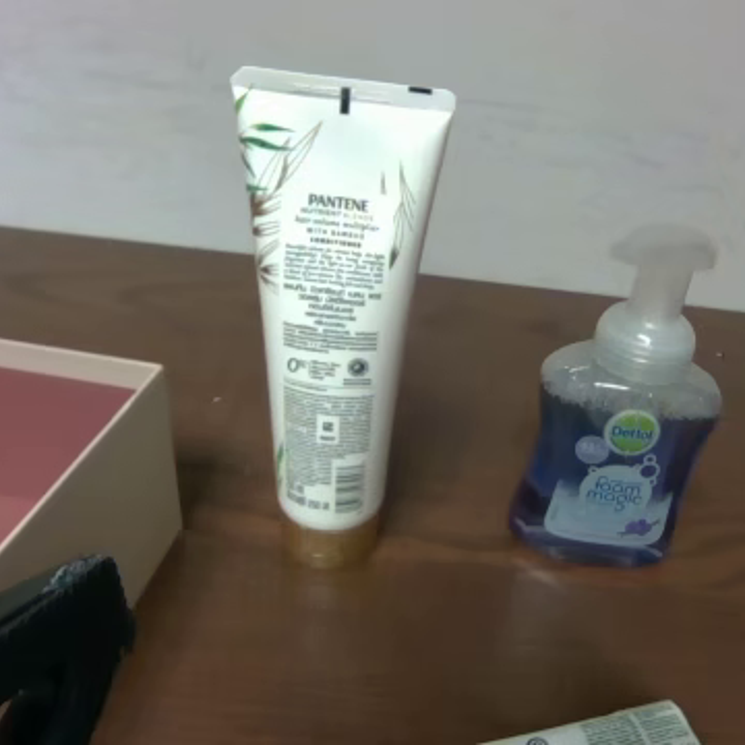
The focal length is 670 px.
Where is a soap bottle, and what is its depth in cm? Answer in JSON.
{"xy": [630, 400], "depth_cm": 28.1}
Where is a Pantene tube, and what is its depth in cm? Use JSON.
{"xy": [344, 137], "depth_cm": 22.9}
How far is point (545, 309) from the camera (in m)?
0.583
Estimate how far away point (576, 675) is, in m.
0.279
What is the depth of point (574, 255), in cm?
59.3
